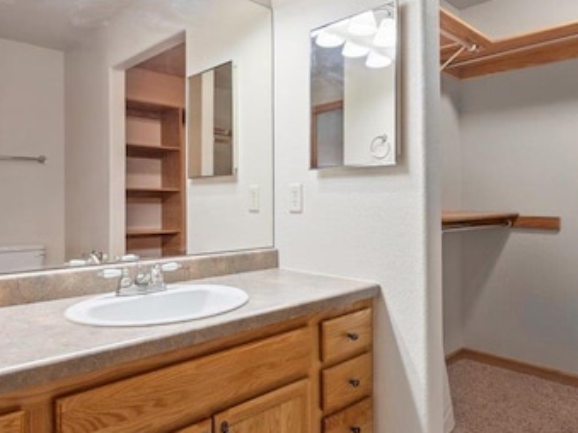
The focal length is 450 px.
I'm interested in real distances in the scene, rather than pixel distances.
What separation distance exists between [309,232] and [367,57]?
722 mm

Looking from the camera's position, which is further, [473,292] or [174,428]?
[473,292]

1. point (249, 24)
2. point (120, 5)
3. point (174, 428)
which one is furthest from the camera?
point (249, 24)

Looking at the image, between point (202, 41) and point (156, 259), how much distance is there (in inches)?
35.9

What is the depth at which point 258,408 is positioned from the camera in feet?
4.18

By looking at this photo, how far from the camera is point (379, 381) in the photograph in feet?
5.45

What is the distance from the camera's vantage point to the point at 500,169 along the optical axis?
9.58 ft

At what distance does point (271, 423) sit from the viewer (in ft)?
4.31

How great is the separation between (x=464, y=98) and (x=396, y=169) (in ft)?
6.07

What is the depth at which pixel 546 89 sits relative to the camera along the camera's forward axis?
107 inches

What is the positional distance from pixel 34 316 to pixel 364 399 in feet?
3.61

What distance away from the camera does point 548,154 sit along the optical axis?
8.89ft

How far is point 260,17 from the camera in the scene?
2030 mm

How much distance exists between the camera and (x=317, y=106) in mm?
1825

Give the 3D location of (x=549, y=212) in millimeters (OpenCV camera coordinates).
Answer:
(1595, -27, 2714)

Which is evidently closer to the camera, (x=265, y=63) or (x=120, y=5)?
(x=120, y=5)

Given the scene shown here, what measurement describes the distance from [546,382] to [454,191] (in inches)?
51.5

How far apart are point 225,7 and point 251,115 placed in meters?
0.45

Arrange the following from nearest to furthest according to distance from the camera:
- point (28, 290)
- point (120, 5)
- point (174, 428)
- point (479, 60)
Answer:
1. point (174, 428)
2. point (28, 290)
3. point (120, 5)
4. point (479, 60)

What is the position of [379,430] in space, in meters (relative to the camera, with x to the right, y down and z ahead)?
(0.34, 0.79, 1.66)

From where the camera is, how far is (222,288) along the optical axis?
5.25ft

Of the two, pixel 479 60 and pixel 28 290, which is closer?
pixel 28 290

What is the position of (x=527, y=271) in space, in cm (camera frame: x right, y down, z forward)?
(151, 35, 282)
